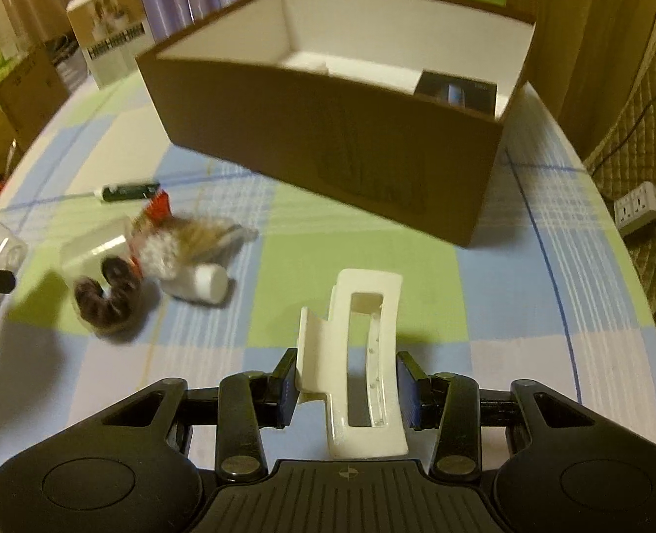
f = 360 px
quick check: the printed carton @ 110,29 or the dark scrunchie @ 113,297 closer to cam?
The dark scrunchie

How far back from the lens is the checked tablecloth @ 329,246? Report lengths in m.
0.275 metres

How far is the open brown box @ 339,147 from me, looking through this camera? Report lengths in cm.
24.8 centimetres

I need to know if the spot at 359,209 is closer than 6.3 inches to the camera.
No

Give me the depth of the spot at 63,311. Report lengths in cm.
26.6 centimetres

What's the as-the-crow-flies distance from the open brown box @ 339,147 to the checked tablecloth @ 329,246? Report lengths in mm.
73 millimetres

